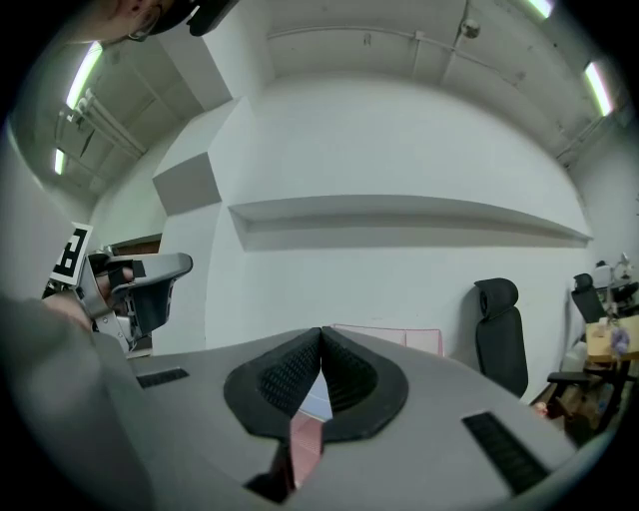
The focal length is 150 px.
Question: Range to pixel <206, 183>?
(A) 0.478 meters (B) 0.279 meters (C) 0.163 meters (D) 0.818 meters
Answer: A

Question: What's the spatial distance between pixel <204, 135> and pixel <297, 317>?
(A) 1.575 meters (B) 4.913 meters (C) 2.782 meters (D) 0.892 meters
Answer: D

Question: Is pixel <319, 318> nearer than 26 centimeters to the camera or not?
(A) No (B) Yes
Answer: A

